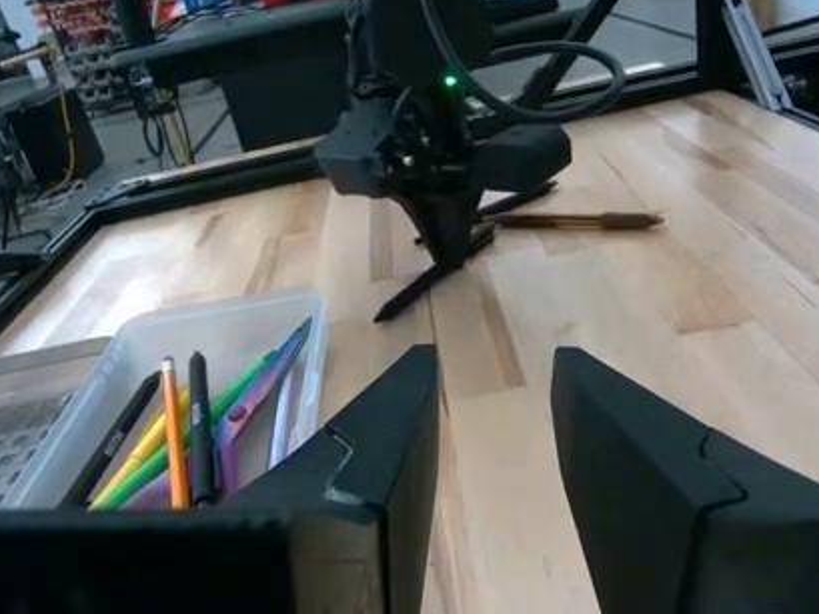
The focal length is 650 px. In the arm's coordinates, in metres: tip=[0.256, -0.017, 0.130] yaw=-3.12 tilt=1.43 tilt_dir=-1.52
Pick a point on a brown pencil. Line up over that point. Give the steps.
Brown pencil: pixel (575, 219)
Going straight down, the gripper lands: below the image
Gap right in the image ≈ 0.068 m
Gap up in the image ≈ 0.378 m
Image right, in the arm's axes = (cos(yaw), sin(yaw)) = (cos(-3.12), sin(-3.12)) = (-1.000, -0.022)
Image up, in the arm's axes = (-sin(yaw), cos(yaw)) = (0.022, -1.000)
Move = gap right × image right + gap up × image up = 0.068 × (-1.000, -0.022) + 0.378 × (0.022, -1.000) = (-0.060, -0.379) m
Target = tip + move = (0.256, -0.017) + (-0.060, -0.379) = (0.196, -0.396) m
Length of the move = √((-0.060)² + (-0.379)²) = 0.384 m
Lined up to begin with (within 0.02 m)? 0.384 ≥ 0.02, so no
